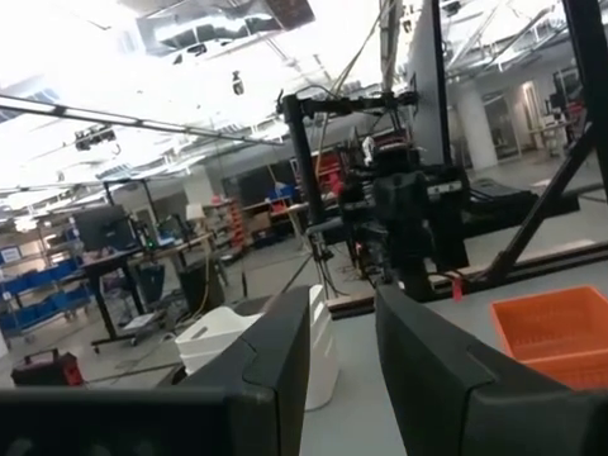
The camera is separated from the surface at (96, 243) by 3.819m.
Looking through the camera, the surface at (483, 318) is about 0.500m away.
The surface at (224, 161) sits 4.886m from the camera.
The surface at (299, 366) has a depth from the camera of 0.078m.
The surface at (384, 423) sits 0.380m from the camera.
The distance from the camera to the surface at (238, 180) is 4.854m.
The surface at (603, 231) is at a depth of 0.624m.
